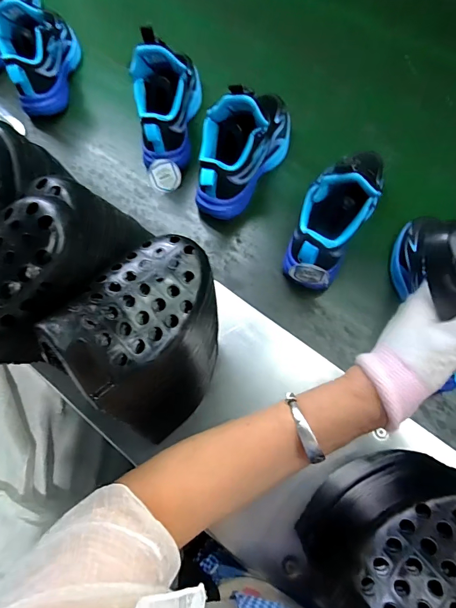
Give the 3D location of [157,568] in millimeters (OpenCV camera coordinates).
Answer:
(-46, 174, 253)

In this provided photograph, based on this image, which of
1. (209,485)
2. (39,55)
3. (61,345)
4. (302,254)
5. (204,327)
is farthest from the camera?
(39,55)

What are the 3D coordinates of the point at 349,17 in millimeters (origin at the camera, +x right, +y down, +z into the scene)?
(235, -552, 742)

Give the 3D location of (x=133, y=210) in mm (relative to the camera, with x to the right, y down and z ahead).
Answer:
(-148, -146, 603)

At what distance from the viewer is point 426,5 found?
0.734 metres

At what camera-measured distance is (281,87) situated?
0.692m

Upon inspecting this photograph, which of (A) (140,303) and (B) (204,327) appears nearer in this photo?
(A) (140,303)

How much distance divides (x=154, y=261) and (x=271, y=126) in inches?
14.89

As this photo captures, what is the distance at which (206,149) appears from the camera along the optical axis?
0.530 metres

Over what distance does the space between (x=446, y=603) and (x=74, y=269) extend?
33.5cm

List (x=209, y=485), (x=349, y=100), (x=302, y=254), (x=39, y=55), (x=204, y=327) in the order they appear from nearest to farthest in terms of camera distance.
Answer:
(x=209, y=485) → (x=204, y=327) → (x=302, y=254) → (x=39, y=55) → (x=349, y=100)

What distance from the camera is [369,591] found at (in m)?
0.263

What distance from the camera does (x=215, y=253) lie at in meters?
0.566

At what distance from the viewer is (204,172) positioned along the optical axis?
0.492m

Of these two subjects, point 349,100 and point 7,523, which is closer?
point 7,523

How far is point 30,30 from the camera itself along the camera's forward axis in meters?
0.619

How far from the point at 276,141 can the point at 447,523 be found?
20.50 inches

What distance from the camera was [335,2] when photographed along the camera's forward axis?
756 millimetres

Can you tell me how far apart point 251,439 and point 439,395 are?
1.055ft

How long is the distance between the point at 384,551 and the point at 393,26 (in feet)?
2.808

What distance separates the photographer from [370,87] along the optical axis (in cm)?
69.1

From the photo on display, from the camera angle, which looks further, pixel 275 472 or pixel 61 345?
pixel 275 472

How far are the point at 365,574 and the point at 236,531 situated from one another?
19.6cm
